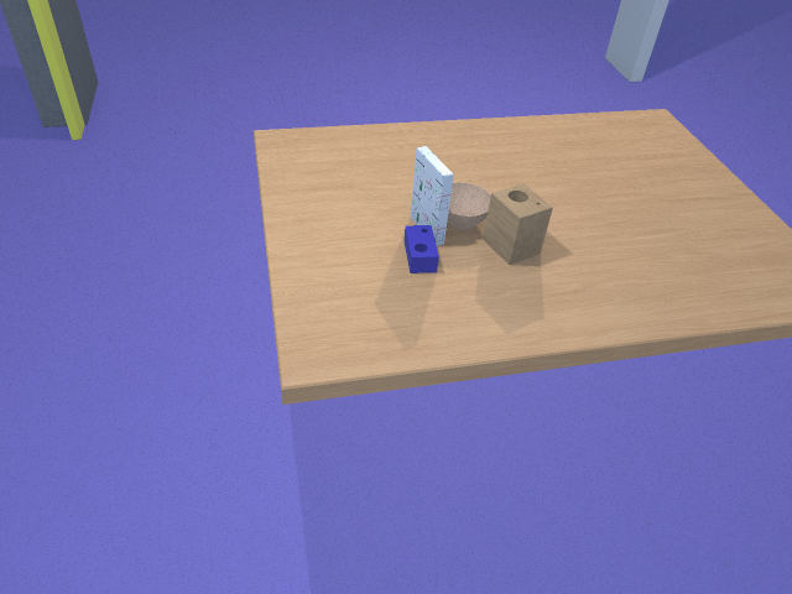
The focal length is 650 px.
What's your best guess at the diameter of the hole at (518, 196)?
2.7 centimetres
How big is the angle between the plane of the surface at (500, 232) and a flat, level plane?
90 deg
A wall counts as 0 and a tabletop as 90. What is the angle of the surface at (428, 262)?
2 deg
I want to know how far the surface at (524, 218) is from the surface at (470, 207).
13.5 centimetres
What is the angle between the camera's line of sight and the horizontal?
43 deg
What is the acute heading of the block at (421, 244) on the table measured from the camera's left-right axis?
83 deg
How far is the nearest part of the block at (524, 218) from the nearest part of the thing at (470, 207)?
0.6 centimetres
